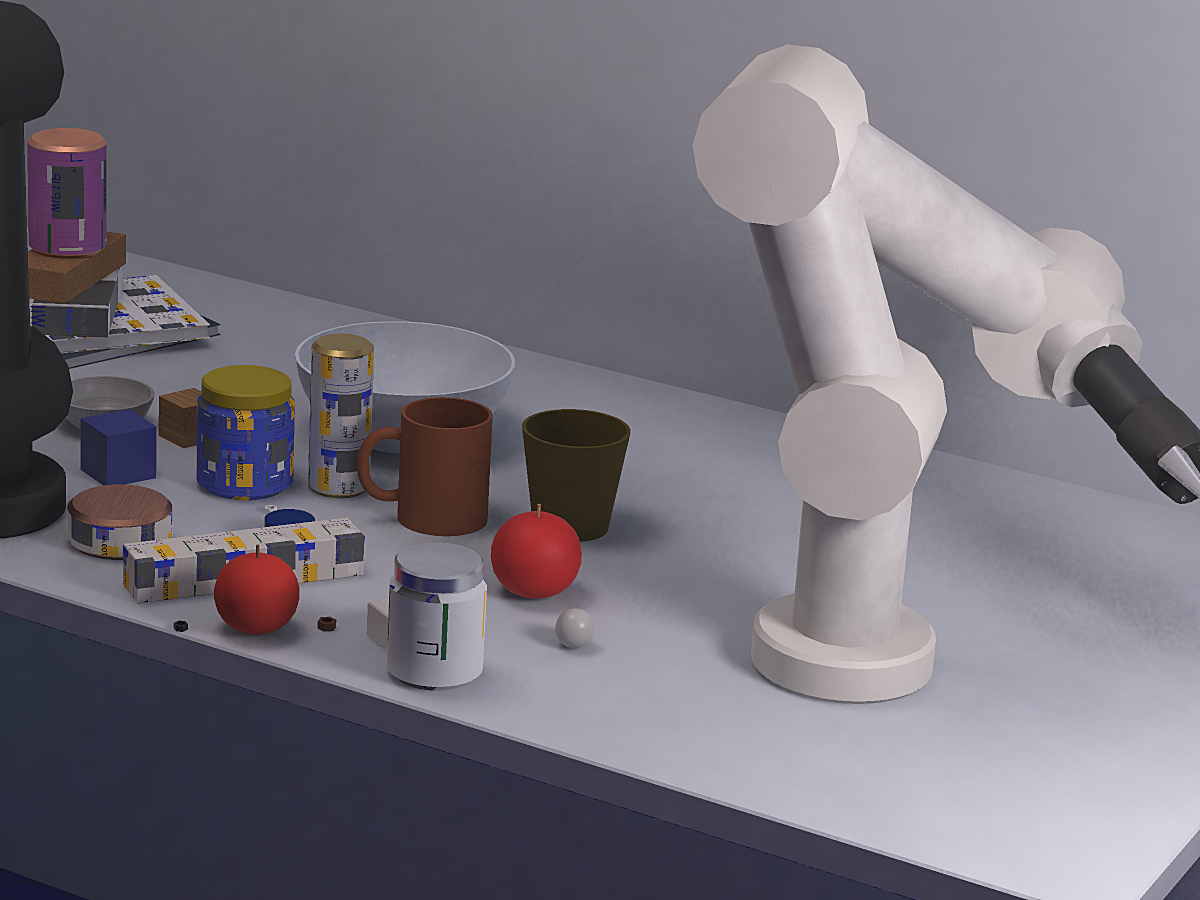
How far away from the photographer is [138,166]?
127.35 inches

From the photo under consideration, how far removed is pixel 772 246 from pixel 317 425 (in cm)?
54.1

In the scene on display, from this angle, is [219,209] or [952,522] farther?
[219,209]

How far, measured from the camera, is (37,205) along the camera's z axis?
9.684 ft

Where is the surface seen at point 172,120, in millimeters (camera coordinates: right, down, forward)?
(-438, -338, 3195)

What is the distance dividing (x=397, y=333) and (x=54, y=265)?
340 millimetres

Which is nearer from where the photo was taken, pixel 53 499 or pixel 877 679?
pixel 877 679

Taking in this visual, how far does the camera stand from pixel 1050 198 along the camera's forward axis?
2.739m

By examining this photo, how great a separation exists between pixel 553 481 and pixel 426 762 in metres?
0.762

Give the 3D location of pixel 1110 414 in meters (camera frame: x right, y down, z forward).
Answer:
(0.392, -0.027, 2.394)

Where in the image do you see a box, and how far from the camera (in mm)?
(213, 551), 2463 mm

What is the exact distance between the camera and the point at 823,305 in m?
2.277

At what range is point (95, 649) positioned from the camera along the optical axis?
11.365ft

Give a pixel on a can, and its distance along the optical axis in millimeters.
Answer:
(117, 519), 2514 millimeters

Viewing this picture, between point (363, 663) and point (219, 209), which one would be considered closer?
point (363, 663)

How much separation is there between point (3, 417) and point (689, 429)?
0.674 meters

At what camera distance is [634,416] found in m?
2.904

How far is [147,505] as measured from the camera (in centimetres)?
254.5

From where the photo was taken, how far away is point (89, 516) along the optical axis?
2517 millimetres
